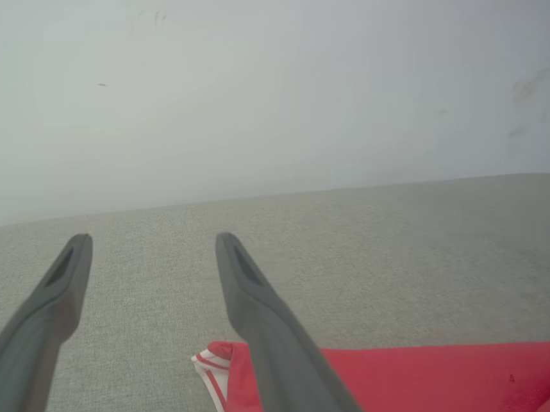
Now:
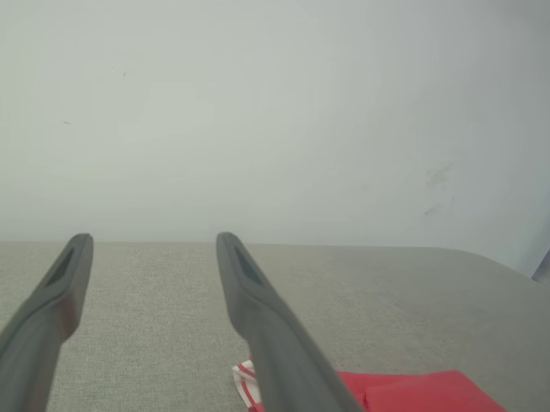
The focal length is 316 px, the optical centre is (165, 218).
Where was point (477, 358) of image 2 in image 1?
out of view
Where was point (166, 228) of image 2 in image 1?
[217, 184]
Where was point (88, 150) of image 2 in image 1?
[126, 111]
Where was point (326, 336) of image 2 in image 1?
[427, 289]
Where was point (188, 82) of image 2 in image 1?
[228, 15]
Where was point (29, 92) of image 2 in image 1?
[56, 56]
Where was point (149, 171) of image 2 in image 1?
[193, 125]
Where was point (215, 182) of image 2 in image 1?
[266, 127]
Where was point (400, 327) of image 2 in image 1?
[509, 271]
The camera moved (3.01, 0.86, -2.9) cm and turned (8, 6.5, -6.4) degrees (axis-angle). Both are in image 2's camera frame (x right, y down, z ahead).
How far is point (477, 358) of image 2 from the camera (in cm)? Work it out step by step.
Match in image 1: out of view, so can't triangulate
Estimated depth: about 30.6 cm
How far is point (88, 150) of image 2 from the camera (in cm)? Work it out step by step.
Match in image 1: (126, 111)
Lens distortion: small
With the camera's turn undone = (126, 111) rotated by (-8, -6.5, 6.4) degrees = (101, 151)
Parallax in x = 101 - 88 = 13 px
Pixels from centre = 101 - 165 = -64 px
Depth = (focal length * move right - pixels from centre * move ahead) / parallax = (316 * 3.01 - (-64) * (-2.9)) / 13 = (951.16 - 185.6) / 13 = 765.56 / 13 = 58.9 cm
